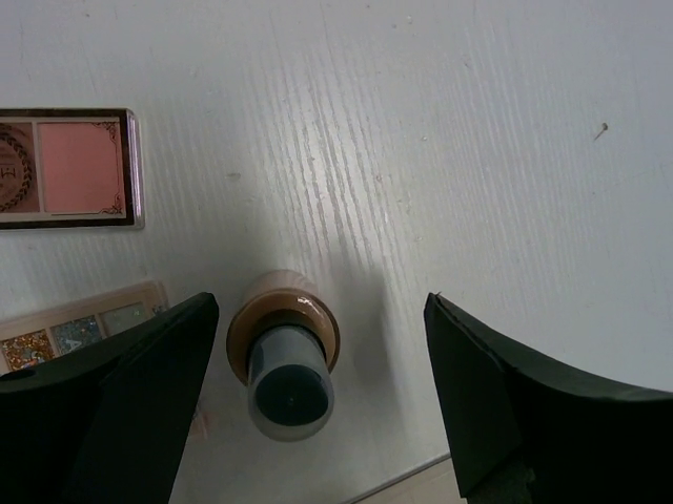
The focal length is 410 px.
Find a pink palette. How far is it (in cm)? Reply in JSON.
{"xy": [68, 162], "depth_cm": 15.8}
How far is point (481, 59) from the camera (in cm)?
18.6
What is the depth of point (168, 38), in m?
0.165
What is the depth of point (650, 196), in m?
0.205
